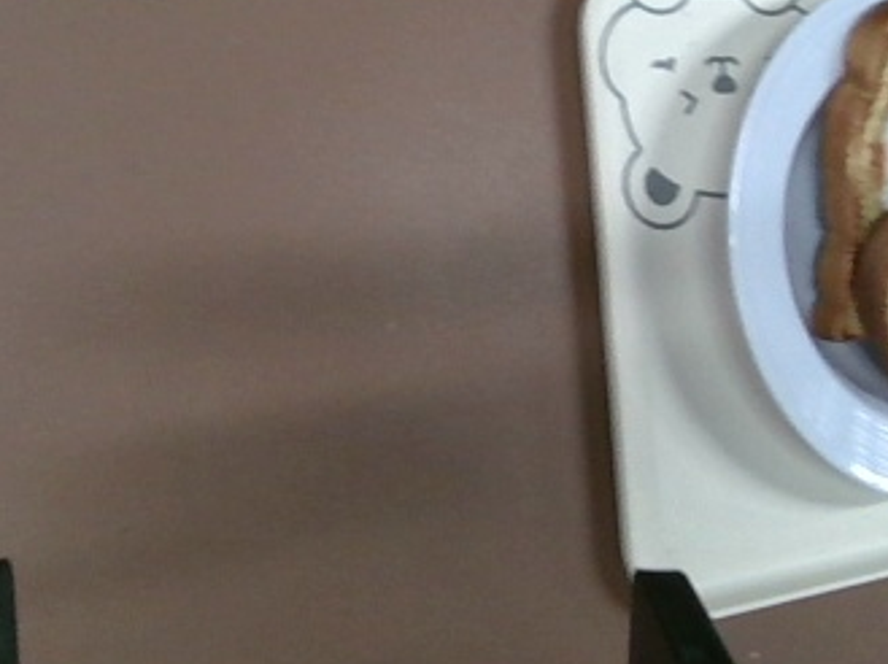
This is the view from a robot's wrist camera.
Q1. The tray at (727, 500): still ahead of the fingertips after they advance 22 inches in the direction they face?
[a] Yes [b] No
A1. b

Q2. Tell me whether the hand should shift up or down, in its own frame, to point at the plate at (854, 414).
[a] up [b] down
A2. b

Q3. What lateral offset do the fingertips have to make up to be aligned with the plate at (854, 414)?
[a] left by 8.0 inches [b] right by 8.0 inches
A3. b

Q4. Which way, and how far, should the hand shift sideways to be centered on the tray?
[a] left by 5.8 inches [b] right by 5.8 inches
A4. b

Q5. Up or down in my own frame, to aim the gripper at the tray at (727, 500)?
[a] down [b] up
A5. a

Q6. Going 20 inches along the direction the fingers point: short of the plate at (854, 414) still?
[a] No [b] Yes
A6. a

